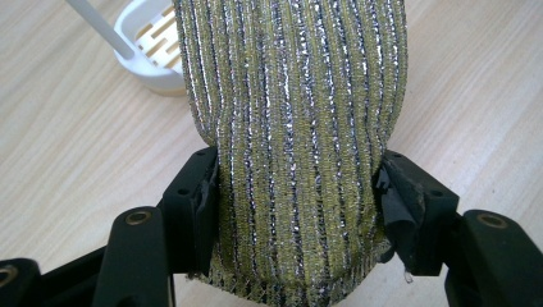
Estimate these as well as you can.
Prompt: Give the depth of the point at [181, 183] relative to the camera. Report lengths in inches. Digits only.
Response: 3.0

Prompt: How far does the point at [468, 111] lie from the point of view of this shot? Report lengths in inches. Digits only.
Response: 6.4

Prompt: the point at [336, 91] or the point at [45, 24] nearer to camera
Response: point at [336, 91]

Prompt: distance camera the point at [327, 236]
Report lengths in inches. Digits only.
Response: 3.2

